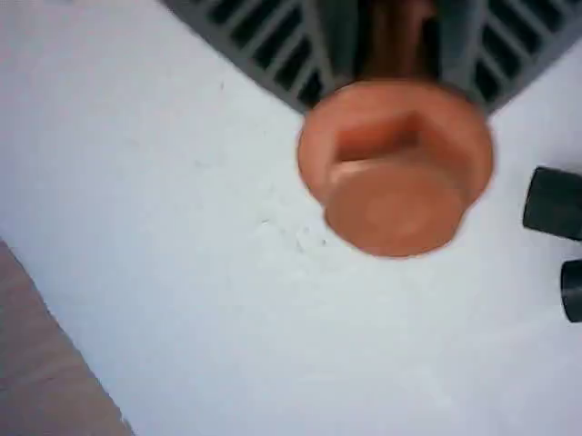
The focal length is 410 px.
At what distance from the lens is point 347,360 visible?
9.71 inches

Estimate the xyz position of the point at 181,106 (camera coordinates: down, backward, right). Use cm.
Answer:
(-6.7, -26.0, -6.3)

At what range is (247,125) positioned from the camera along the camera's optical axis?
0.894ft

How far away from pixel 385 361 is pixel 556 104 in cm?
18.4

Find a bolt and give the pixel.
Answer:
(396, 163)

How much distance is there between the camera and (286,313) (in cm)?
24.3

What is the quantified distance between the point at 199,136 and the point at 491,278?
0.228 m

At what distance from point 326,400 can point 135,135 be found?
18.8 cm

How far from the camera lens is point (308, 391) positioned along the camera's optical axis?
23.3 centimetres

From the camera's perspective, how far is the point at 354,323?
255 mm

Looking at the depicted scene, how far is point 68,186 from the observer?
0.225m

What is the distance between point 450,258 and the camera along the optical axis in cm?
29.5

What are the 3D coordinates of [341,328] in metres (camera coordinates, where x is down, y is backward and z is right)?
(0.070, -0.252, 0.037)

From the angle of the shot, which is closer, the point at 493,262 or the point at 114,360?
the point at 114,360

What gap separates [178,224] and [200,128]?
0.065m

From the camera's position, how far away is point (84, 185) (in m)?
0.227
